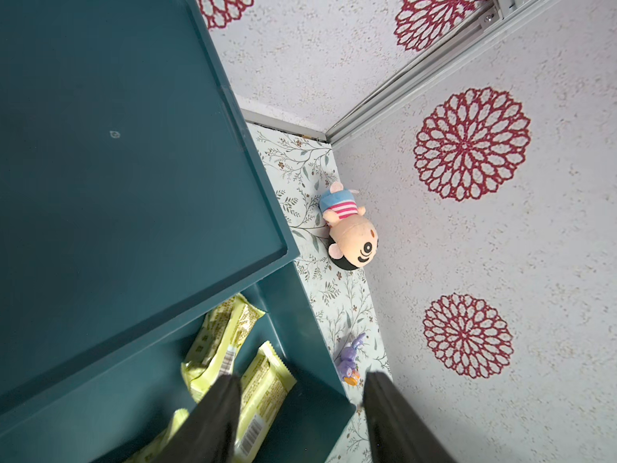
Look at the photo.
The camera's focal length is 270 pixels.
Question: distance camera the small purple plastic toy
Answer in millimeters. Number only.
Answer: 492

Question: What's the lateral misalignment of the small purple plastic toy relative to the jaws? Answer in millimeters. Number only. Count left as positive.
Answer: -71

